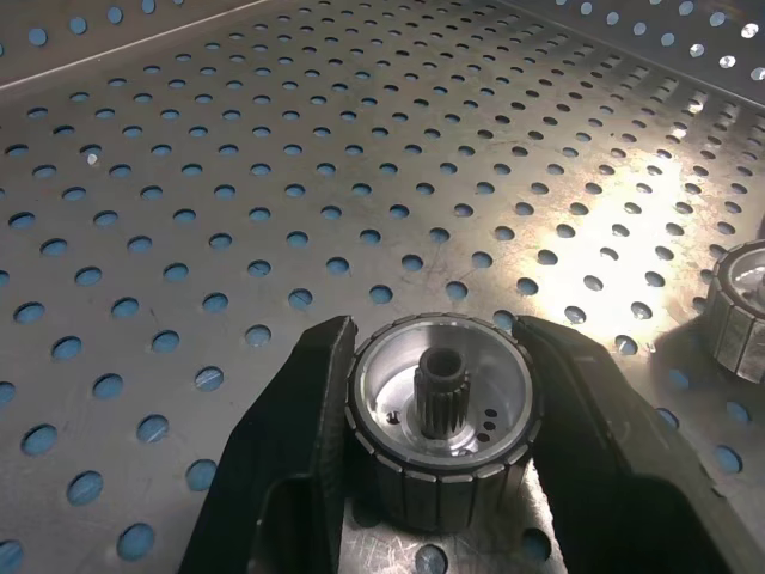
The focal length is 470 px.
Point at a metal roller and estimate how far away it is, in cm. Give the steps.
Location: (442, 417)
Edges: (406, 317), (487, 511)
Size in pixels = √((487 - 406)² + (511 - 317)²) = 210 px
Actual size ≈ 4.3 cm
Depth = focal length · actual size / size in pixels = 470 · 4.3 / 210 = 9.6 cm
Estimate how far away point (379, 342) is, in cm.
10.1
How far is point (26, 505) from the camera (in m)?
0.090
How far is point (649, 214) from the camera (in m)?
0.167
